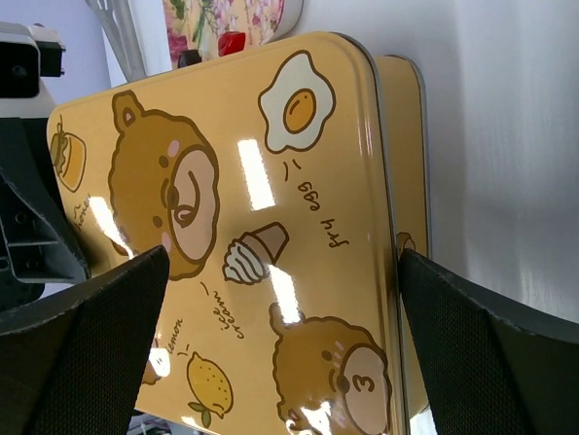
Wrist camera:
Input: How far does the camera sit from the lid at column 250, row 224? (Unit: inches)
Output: About 6.0in
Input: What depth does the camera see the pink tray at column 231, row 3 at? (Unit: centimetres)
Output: About 28.2cm
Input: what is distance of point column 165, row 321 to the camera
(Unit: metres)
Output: About 0.191m
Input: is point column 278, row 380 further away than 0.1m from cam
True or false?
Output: True
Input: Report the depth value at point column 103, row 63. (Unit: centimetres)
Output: About 77.3cm
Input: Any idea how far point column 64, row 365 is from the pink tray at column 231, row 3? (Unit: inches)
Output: About 10.9in
